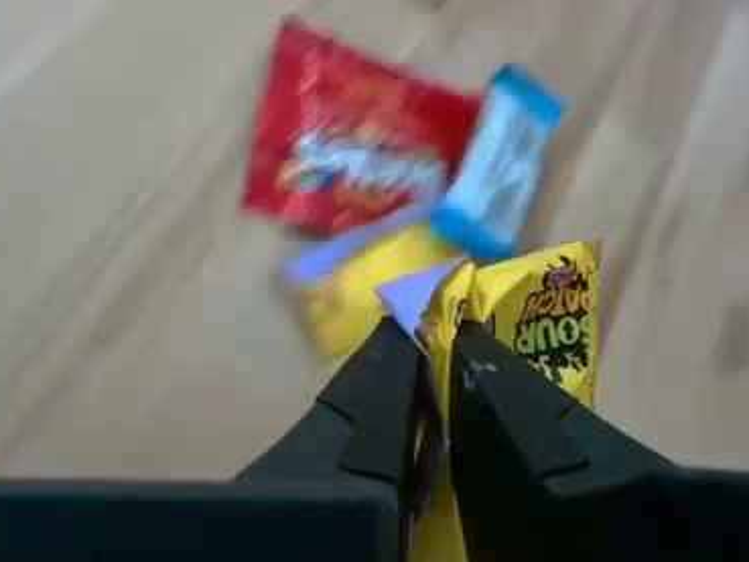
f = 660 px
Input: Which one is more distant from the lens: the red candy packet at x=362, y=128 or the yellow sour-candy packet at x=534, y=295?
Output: The red candy packet.
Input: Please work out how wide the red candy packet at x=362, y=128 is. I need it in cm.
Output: About 7.1 cm.
